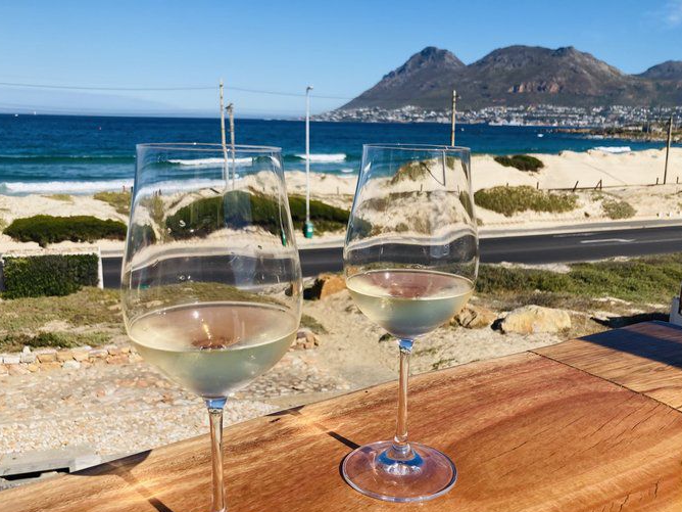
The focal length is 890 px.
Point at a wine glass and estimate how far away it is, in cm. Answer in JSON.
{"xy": [409, 289], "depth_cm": 55.1}
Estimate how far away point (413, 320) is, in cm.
54.8
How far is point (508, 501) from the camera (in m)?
0.538
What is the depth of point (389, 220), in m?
0.551
